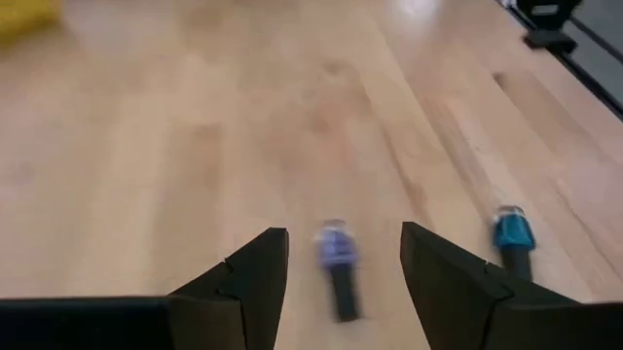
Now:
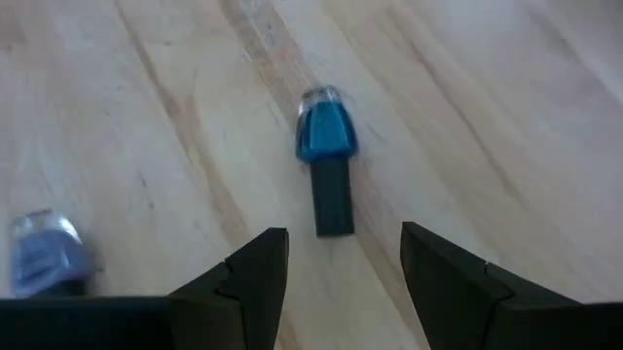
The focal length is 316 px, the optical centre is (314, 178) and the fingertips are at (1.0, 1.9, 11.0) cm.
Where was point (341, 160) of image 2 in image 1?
[525, 250]
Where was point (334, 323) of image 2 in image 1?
out of view
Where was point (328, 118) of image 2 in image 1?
[516, 224]
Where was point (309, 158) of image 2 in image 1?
[501, 244]
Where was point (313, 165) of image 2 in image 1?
[505, 249]
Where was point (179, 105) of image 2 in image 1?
[414, 190]
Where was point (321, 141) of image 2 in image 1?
[512, 235]
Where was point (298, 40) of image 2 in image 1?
[489, 176]
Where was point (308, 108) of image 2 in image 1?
[500, 216]
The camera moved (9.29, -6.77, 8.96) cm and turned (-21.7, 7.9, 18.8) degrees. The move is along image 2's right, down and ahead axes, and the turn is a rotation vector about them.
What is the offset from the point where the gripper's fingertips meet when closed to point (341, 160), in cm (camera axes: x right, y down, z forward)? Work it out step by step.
In image 1: (525, 250)
Lens distortion: small
Without the rotation = (525, 250) rotated by (21.7, -7.9, -18.8) degrees = (464, 68)
Disparity in x = 464 - 341 = 123 px
Pixels from centre = 464 - 314 = 150 px
Depth = (focal length × move right - pixels from centre × move ahead) / disparity = (316 × 9.29 - 150 × 8.96) / 123 = (2935.64 - 1344) / 123 = 1591.64 / 123 = 12.9 cm
Right of the camera = (x - centre x) × depth / focal length = (341 - 314) × 12.9 / 316 = 1.1 cm
Down from the camera = (y - centre y) × depth / focal length = (160 - 178) × 12.9 / 316 = -0.7 cm
Offset = (right, down, depth) - fingertips = (1.1, -0.7, 12.9) - (1.0, 1.9, 11.0) = (0.1, -2.6, 1.9) cm
Between the fingers? no
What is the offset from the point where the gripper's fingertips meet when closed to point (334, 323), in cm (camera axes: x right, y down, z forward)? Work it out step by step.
In image 1: out of view, so can't triangulate
Estimated depth ≈ 12.5 cm
Right of the camera = (x - centre x) × depth / focal length = (334 - 314) × 12.5 / 316 = 0.8 cm
Down from the camera = (y - centre y) × depth / focal length = (323 - 178) × 12.5 / 316 = 5.7 cm
Offset = (right, down, depth) - fingertips = (0.8, 5.7, 12.5) - (1.0, 1.9, 11.0) = (-0.2, 3.8, 1.5) cm
Between the fingers? no
